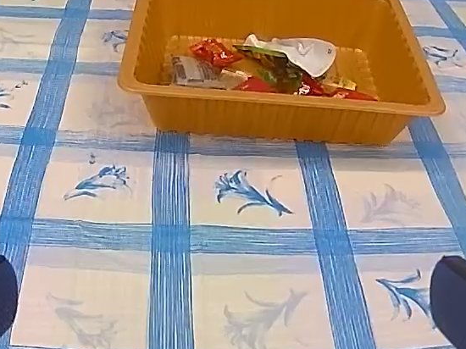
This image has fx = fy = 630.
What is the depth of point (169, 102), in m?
0.513
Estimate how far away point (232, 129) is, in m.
0.539
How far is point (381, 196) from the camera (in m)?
0.506
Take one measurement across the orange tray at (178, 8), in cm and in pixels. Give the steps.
Real span ≈ 27.0 cm
Edges: (124, 48), (429, 69)
Span in pixels = √((429 - 124)² + (69 - 48)²) = 306 px
